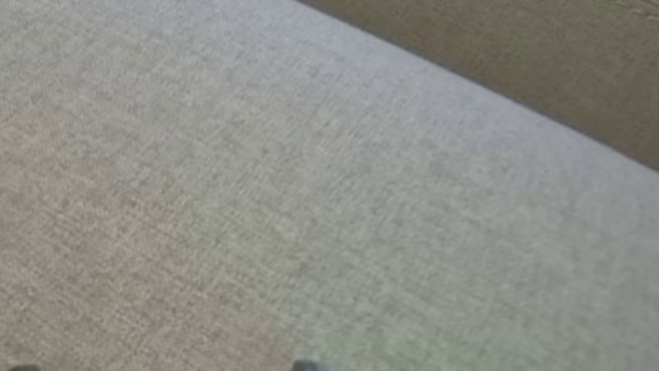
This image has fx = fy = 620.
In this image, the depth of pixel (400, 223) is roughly 16 centimetres.
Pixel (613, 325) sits 16 centimetres from the camera.
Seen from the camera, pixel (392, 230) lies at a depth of 16 centimetres.
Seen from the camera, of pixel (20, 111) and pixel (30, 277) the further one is pixel (20, 111).
